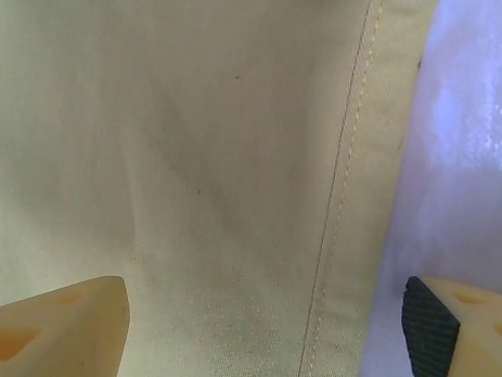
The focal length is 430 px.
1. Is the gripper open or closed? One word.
Open
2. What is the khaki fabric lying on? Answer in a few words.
A shiny, pale purplish surface
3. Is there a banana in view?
No, there is no banana in view.
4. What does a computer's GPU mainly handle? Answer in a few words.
Graphics and parallel calculations
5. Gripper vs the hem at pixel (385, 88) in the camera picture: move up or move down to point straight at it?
Up
